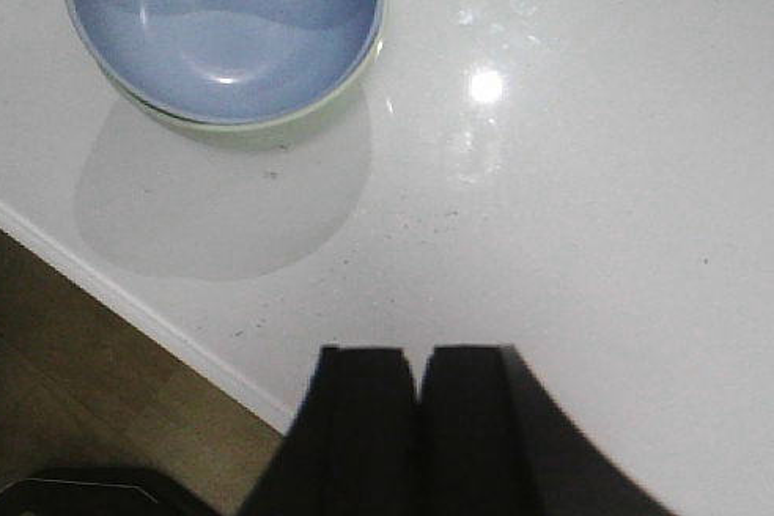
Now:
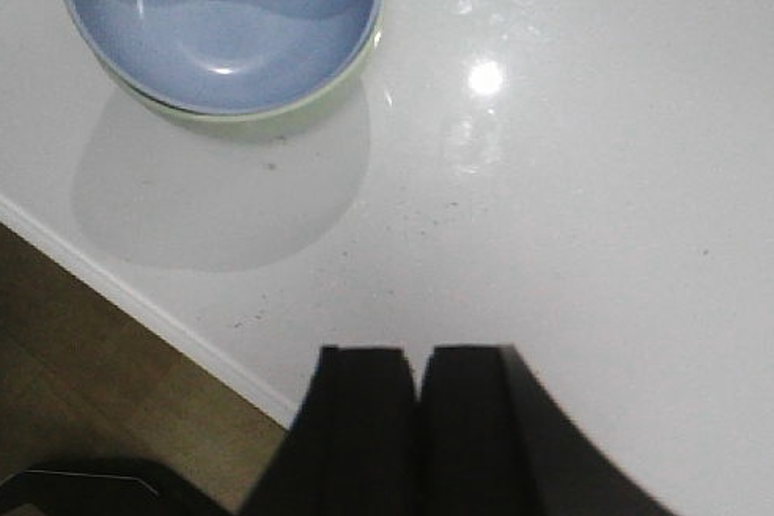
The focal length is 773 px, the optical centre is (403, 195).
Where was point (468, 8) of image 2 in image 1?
[468, 18]
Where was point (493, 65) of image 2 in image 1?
[494, 74]
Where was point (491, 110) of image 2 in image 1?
[492, 120]
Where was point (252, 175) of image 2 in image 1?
[253, 184]
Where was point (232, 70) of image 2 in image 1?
[234, 79]
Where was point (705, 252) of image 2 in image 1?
[706, 262]
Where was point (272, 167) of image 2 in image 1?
[274, 176]
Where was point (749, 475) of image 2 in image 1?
[750, 486]
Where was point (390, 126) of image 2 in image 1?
[392, 135]
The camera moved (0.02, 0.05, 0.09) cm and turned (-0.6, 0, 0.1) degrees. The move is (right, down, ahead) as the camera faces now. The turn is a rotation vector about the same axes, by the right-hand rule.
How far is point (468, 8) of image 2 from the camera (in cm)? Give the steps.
Same point in image 1: (468, 18)
Lens distortion: small
Corrected for the turn = (468, 18) rotated by (0.6, 0, -0.1) degrees = (468, 9)
Disparity in y = 9 - 8 = 1 px, too small to triangulate
Depth by eye ≈ 41.8 cm
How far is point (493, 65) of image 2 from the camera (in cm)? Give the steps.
Same point in image 1: (494, 74)
Lens distortion: small
Corrected for the turn = (494, 74) rotated by (0.6, 0, -0.1) degrees = (494, 66)
Disparity in x = 494 - 493 = 1 px, too small to triangulate
Depth by eye ≈ 40.4 cm
